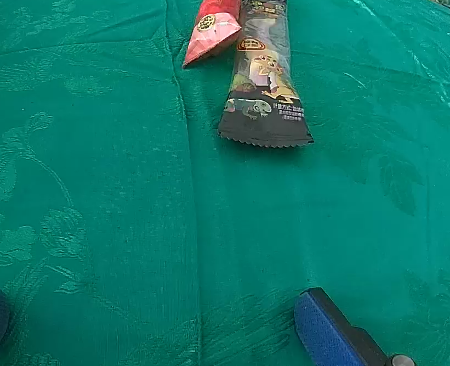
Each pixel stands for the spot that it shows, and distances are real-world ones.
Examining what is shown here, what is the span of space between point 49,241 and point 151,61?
13.1cm

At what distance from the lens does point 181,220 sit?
133 mm

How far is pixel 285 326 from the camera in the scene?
0.114 m

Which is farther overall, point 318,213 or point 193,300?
point 318,213

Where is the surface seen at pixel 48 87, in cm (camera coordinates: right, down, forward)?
(-10.0, -5.7, 17.1)

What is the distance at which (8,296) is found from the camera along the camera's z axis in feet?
0.326

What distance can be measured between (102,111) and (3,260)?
0.091m

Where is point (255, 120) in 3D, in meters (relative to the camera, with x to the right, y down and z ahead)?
(0.015, -0.030, 0.163)

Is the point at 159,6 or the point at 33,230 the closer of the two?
the point at 33,230

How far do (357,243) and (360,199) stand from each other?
2.5 cm

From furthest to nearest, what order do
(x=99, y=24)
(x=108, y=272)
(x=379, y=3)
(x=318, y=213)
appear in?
(x=379, y=3), (x=99, y=24), (x=318, y=213), (x=108, y=272)

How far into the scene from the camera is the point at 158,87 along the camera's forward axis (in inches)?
7.20

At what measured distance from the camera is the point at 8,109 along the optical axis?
6.15 inches

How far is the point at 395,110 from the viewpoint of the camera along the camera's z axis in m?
0.216

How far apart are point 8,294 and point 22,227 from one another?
3.0 cm

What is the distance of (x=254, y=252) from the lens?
13.0 centimetres

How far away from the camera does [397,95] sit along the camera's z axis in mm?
230
